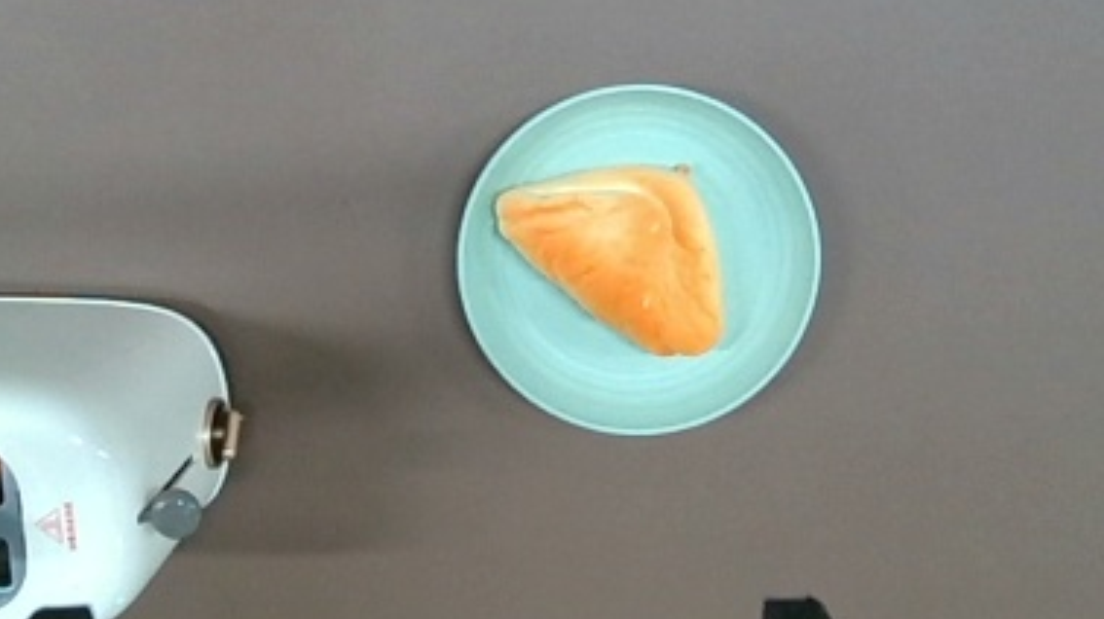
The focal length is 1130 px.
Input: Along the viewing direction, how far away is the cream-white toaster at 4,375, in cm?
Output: approx. 53.9 cm
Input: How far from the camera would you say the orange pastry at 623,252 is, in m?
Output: approx. 0.599 m
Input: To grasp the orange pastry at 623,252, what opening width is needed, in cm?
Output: approx. 9.5 cm
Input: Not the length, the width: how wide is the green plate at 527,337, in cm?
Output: approx. 20.2 cm
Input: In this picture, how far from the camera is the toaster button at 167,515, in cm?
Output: approx. 53.3 cm
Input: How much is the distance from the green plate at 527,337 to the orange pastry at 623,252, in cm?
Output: approx. 8.5 cm
